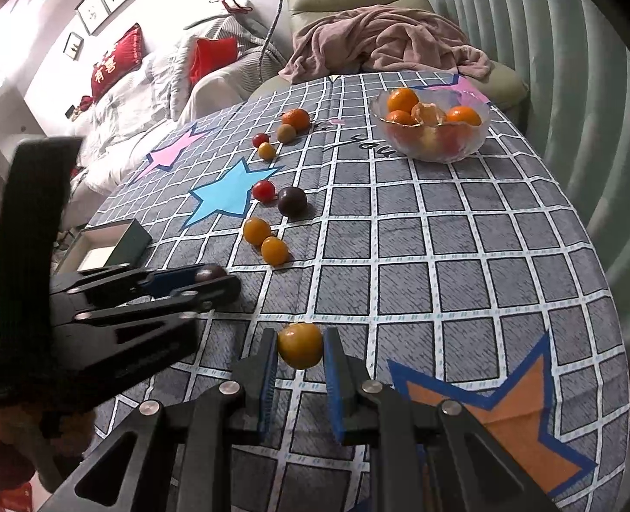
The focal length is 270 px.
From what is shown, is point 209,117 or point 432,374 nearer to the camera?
point 432,374

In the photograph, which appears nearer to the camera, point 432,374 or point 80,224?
point 432,374

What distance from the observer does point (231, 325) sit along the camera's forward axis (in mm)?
174

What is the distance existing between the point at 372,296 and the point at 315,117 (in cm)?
30.9

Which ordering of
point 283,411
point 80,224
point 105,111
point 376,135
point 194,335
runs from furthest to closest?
point 80,224
point 105,111
point 376,135
point 283,411
point 194,335

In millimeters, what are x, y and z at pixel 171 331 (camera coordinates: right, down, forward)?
(-59, 30, 95)

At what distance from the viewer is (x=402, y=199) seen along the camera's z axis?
0.210 metres

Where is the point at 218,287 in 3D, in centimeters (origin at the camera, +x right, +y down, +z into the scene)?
(-6.0, 1.9, 15.9)

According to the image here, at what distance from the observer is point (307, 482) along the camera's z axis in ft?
0.326

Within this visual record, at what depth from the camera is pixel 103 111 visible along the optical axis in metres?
1.435

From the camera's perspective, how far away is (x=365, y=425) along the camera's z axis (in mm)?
63

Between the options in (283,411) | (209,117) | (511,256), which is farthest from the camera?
(209,117)

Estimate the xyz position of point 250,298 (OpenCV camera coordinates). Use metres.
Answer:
(-0.046, 0.030, 0.185)

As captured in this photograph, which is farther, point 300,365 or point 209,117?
point 209,117

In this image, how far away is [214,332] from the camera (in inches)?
6.86

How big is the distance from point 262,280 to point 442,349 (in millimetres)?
131

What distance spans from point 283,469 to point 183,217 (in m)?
0.276

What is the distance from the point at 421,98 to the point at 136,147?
142.1cm

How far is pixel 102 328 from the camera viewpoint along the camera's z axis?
8.3cm

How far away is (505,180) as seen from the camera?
0.635 ft

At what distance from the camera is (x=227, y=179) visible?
0.309 m

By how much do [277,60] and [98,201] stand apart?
1489 millimetres

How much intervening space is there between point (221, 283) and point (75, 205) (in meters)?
2.267
